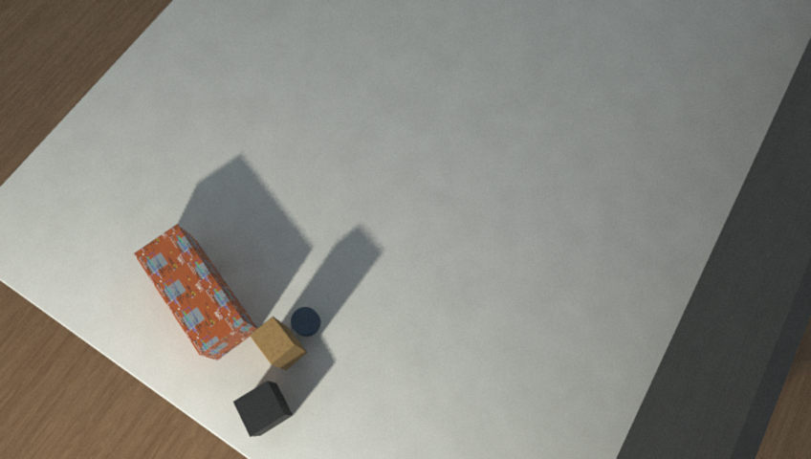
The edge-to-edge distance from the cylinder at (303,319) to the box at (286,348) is 0.6 centimeters.
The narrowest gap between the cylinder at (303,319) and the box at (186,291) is 5.5 centimeters.
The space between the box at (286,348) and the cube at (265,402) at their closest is 2.3 centimeters.
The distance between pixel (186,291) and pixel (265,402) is 19.7 centimeters.
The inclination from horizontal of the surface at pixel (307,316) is 0 degrees.
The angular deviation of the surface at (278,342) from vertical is 90 degrees.
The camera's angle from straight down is 19 degrees.
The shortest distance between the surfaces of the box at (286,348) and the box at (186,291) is 2.5 centimeters.
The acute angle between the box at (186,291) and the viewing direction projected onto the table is 35 degrees.
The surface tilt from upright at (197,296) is 90 degrees.
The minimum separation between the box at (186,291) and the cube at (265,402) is 7.7 centimeters.
